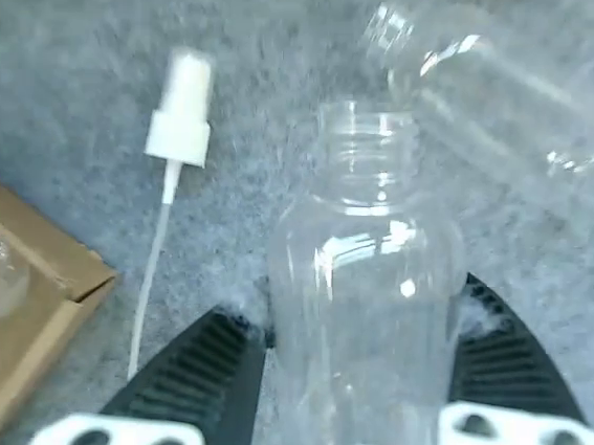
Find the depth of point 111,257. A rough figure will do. 8 inches.
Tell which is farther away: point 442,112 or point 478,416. Point 442,112.
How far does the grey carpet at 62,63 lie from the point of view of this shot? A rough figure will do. 8 inches.
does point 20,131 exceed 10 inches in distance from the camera No.
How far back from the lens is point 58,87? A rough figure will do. 8 inches.
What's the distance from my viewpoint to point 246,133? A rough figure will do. 8 inches.
